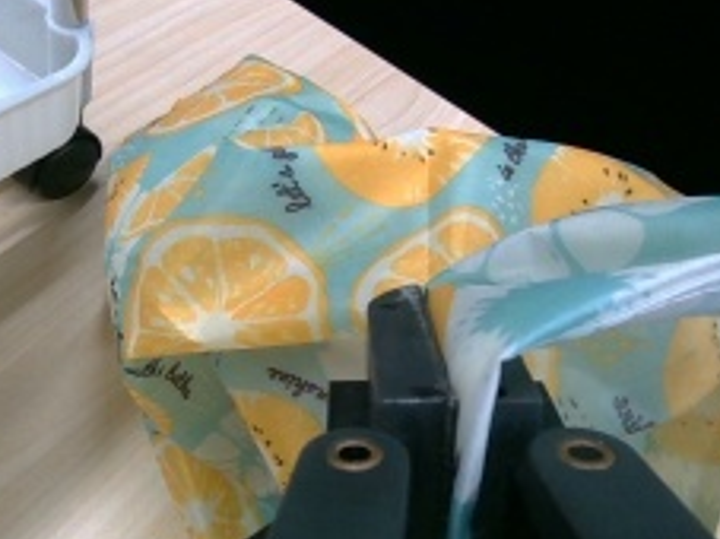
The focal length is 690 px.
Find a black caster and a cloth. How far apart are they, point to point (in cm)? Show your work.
Black caster: pixel (61, 172), depth: about 28.2 cm
Cloth: pixel (283, 214), depth: about 16.5 cm
Difference in the image plane: about 11.1 cm
Depth difference = 28.2 - 16.5 = 11.7 cm
Total distance = sqrt(difference in the image plane^2 + depth difference^2) = sqrt(11.1^2 + 11.7^2) = 16.1 cm
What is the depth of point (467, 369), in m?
0.086
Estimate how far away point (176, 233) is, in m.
0.168
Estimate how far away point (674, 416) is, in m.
0.140
